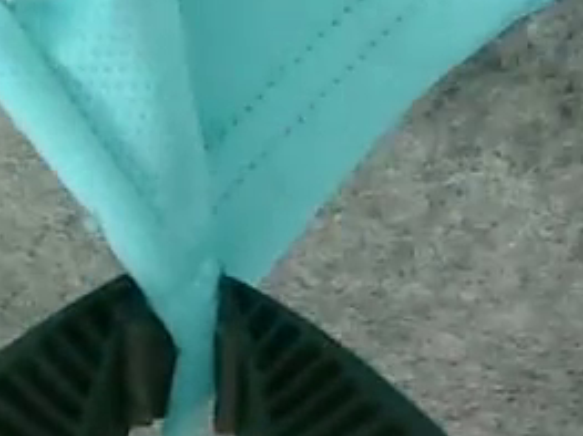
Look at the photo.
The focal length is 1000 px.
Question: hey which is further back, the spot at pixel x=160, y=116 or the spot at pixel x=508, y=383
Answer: the spot at pixel x=508, y=383

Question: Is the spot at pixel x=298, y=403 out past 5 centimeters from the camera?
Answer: yes

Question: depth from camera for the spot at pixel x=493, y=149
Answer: 16.7 centimeters

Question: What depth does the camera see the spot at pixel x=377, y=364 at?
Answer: 19.6 centimeters

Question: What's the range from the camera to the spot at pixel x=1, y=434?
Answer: 9.9 centimeters

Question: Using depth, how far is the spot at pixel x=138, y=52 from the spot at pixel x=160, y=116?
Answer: 0.9 centimeters

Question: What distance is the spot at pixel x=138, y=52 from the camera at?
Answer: 12.7 centimeters

